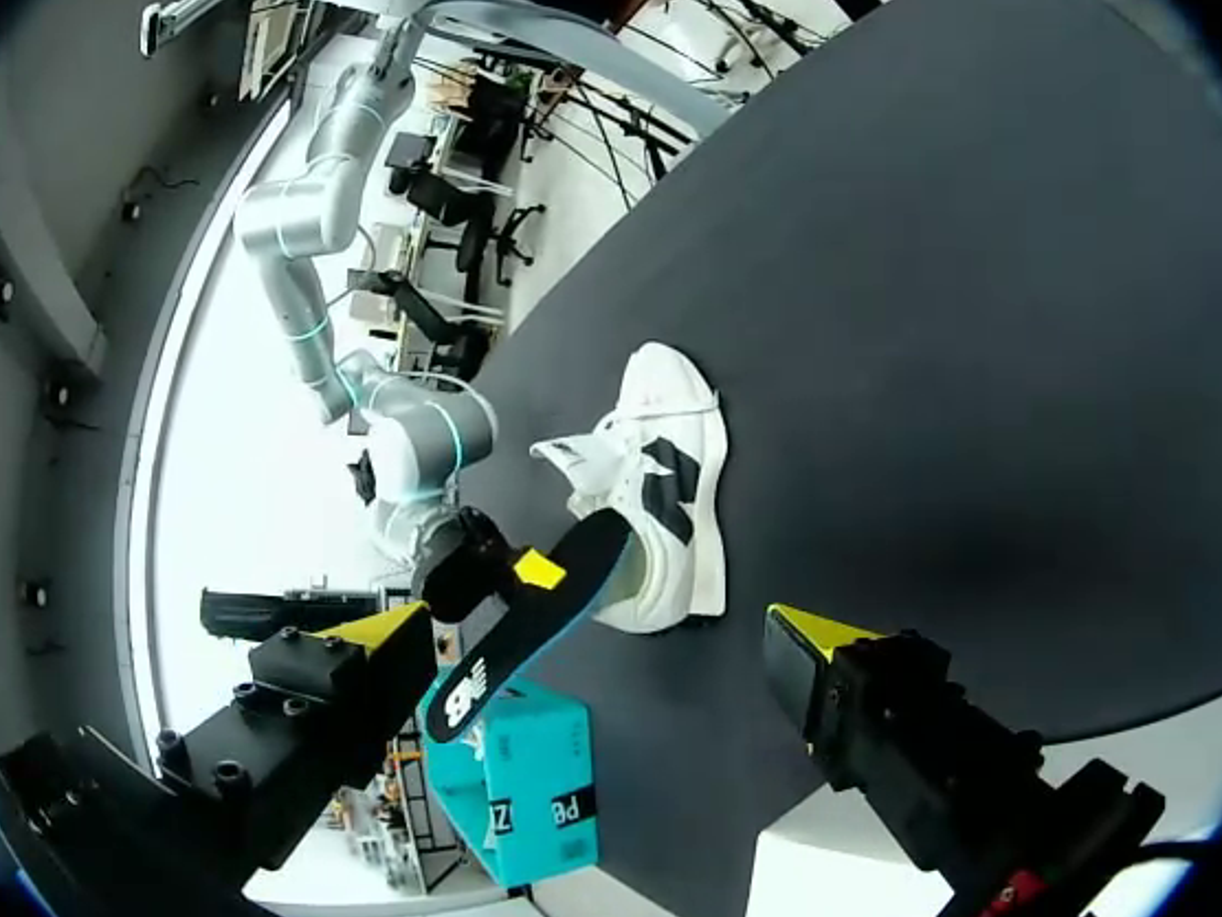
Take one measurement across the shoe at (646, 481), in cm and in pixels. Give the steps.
Actual size: about 21.3 cm
Endpoints: (618, 406), (697, 616)
Apparent size = sqrt((697 - 618)^2 + (616 - 406)^2) = 224 px
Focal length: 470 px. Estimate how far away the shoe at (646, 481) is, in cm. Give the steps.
Distance from the camera = focal length * actual size / apparent size = 470 * 21.3 / 224 = 44.7 cm
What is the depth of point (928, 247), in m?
0.271
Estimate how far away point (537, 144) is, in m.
3.501
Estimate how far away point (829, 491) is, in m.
0.337
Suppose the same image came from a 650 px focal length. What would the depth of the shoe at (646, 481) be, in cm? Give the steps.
Distance from the camera = focal length * actual size / apparent size = 650 * 21.3 / 224 = 61.8 cm
